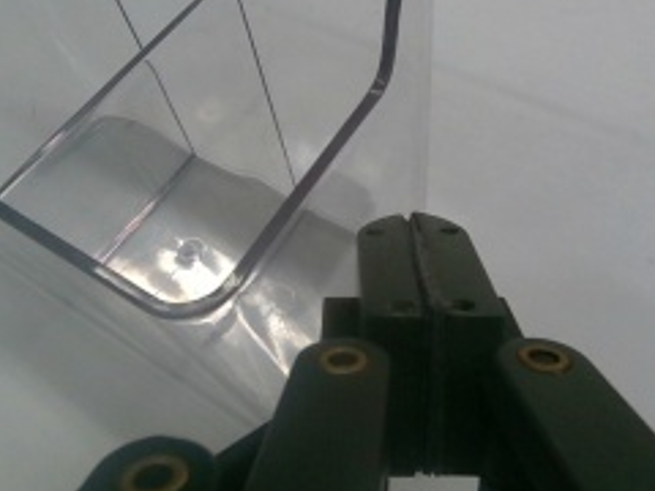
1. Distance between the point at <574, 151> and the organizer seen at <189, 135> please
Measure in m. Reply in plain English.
About 0.123 m, straight-line.
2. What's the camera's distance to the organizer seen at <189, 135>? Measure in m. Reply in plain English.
Roughly 0.199 m.
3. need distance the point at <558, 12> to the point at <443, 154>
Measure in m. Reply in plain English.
~0.077 m
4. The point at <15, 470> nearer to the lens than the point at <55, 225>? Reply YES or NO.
YES
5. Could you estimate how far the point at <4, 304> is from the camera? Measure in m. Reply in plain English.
I'd estimate 0.176 m.
